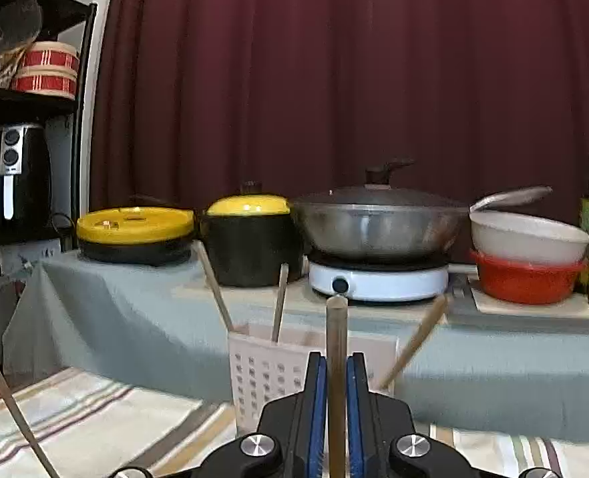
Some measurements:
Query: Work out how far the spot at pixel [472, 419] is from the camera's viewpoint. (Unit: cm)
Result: 48.8
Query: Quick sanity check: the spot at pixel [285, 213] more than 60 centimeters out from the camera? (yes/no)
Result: yes
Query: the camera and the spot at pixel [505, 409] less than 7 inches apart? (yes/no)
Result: no
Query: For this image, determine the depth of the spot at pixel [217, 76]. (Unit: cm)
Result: 117.1
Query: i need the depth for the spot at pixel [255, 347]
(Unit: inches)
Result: 16.8
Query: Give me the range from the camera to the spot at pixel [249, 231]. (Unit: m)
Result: 0.761
